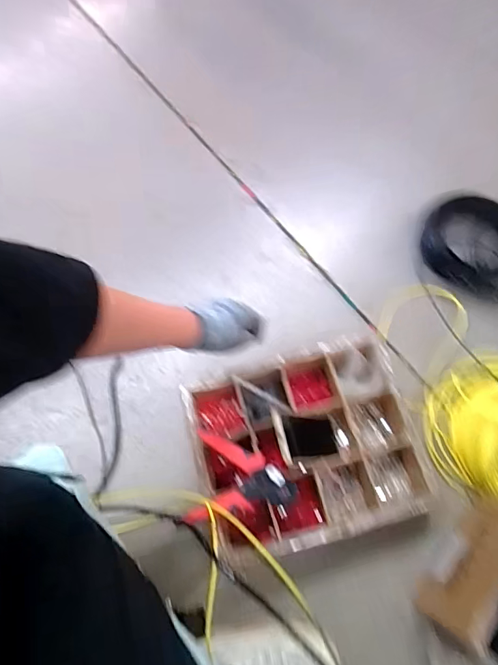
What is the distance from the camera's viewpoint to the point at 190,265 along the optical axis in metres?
0.929

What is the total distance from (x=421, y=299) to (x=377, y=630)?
55.9 cm

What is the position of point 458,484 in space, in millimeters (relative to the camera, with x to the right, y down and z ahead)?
(340, 248, 668)

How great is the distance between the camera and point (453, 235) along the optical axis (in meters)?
0.824

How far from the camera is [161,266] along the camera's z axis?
94.5cm

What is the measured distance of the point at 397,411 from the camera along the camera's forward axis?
658 millimetres

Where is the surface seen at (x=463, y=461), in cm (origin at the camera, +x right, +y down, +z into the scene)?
(34.7, 21.0, 66.8)

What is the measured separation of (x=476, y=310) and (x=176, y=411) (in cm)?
58.6

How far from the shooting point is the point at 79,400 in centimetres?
78.0

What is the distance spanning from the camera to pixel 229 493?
600 mm

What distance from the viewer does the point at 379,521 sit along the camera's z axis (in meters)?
0.589

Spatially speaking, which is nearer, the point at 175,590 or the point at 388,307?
the point at 175,590

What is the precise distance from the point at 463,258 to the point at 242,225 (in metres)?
0.442

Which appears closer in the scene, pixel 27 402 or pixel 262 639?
pixel 262 639

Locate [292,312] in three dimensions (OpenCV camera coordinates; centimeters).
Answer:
(8.5, -3.6, 83.0)

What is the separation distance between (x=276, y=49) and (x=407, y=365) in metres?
1.542

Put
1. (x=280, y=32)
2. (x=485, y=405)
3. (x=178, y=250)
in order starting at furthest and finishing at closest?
1. (x=280, y=32)
2. (x=178, y=250)
3. (x=485, y=405)

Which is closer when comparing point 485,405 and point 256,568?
point 256,568

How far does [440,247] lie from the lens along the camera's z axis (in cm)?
82.9

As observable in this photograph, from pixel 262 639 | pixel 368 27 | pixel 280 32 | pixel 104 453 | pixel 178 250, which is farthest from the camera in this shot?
pixel 280 32

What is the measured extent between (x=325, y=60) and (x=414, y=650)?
5.954ft

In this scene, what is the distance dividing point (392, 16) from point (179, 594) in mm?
1682

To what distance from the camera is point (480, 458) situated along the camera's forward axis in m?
0.643
